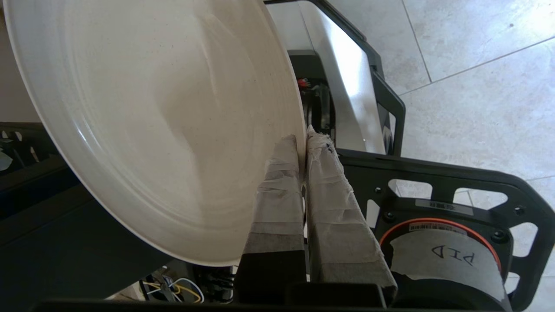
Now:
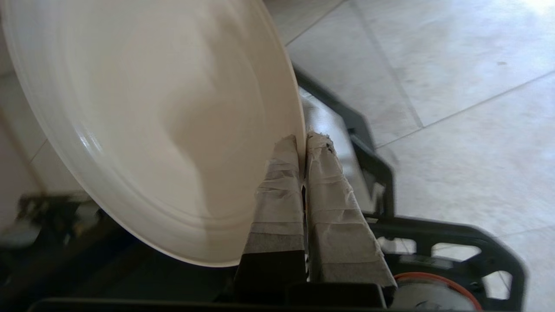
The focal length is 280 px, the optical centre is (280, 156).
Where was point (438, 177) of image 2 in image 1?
[438, 130]
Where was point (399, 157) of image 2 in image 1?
[406, 109]
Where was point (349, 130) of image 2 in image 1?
[371, 66]
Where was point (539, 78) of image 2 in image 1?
[542, 41]
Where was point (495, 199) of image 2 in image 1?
[485, 153]
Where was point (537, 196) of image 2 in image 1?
[521, 152]
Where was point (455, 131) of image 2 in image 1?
[460, 87]
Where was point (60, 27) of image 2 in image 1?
out of view
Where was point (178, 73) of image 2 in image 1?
out of view
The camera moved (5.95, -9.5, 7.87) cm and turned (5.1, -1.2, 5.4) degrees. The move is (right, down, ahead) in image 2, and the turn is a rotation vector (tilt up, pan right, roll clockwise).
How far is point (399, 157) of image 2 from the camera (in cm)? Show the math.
Same point in image 1: (406, 109)
Lens distortion: small
Corrected for the turn = (406, 109) rotated by (-5.1, 1.2, -5.4) degrees = (408, 122)
Parallax in y = 122 - 157 = -35 px
Pixels from centre = 122 - 156 = -34 px
Depth = (focal length * move down - pixels from centre * move ahead) / parallax = (280 * (-9.5) - (-34) * 7.87) / (-35) = (-2660 - (-267.58)) / (-35) = -2392.42 / (-35) = 68.4 cm
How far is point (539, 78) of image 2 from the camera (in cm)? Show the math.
Same point in image 1: (542, 41)
Lens distortion: small
Corrected for the turn = (542, 41) rotated by (-5.1, 1.2, -5.4) degrees = (533, 44)
Parallax in y = 44 - 78 = -34 px
Pixels from centre = 44 - 156 = -112 px
Depth = (focal length * move down - pixels from centre * move ahead) / parallax = (280 * (-9.5) - (-112) * 7.87) / (-34) = (-2660 - (-881.44)) / (-34) = -1778.56 / (-34) = 52.3 cm
